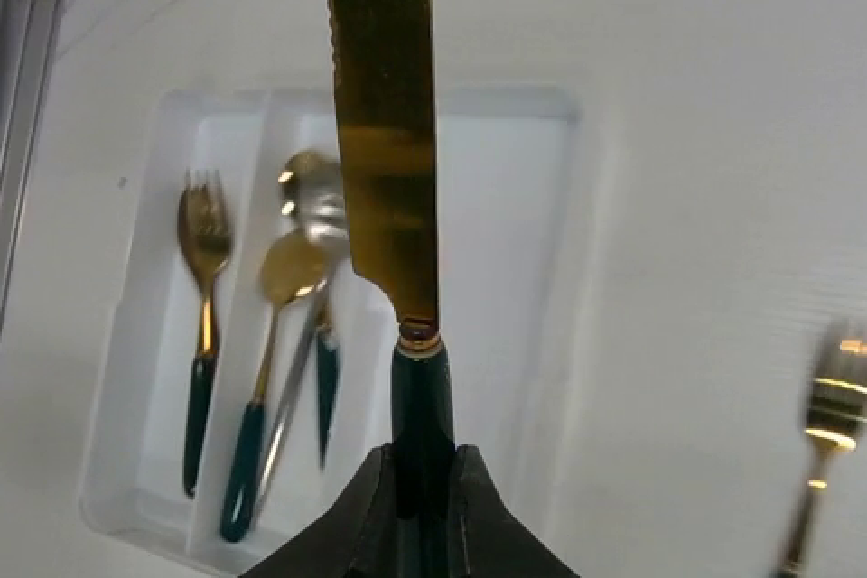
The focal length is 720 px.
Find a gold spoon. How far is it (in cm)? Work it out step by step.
Position in the image: (293, 273)
Opposite edges: (227, 538), (303, 233)
Apparent size = sqrt((303 - 227)**2 + (538 - 233)**2) = 314 px
True size ~ 17.8 cm
Distance = focal length * true size / apparent size = 720 * 17.8 / 314 = 40.8 cm
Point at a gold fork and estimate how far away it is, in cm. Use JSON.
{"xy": [855, 347], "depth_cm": 29.6}
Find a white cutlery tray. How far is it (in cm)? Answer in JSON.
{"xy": [506, 138], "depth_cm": 36.3}
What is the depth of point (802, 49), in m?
0.31
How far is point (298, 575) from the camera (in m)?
0.08
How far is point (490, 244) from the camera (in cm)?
36.4
